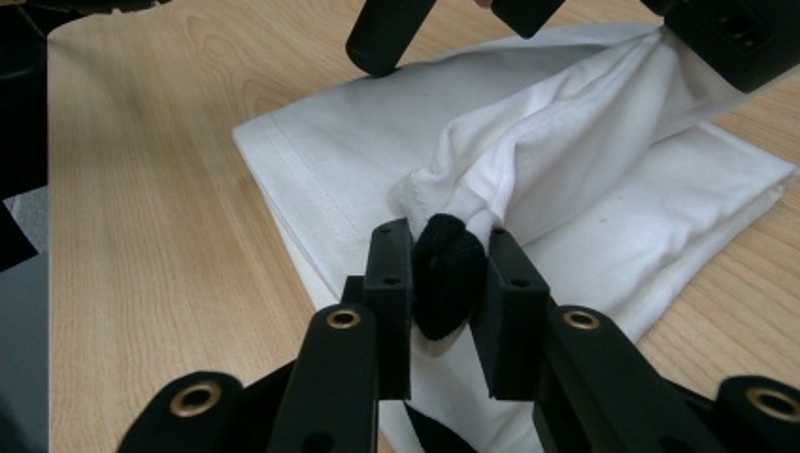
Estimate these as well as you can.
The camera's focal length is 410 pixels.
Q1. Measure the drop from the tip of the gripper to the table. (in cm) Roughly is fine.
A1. around 4cm

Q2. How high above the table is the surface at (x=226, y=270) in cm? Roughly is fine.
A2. around 0cm

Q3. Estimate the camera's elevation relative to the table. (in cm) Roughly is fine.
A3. around 13cm

